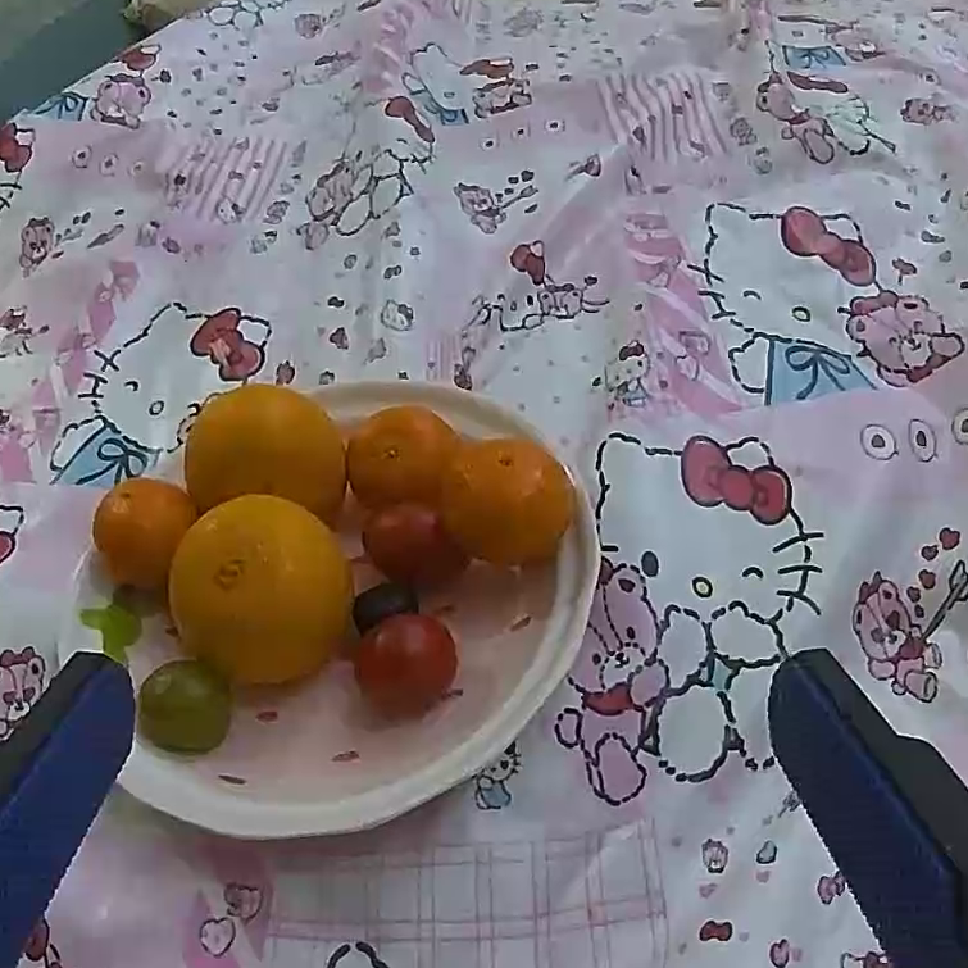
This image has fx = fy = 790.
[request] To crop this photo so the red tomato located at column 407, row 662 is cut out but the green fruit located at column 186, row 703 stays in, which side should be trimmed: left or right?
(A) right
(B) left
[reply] A
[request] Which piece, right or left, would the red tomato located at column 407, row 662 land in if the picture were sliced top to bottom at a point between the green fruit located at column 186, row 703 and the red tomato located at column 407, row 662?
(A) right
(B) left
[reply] A
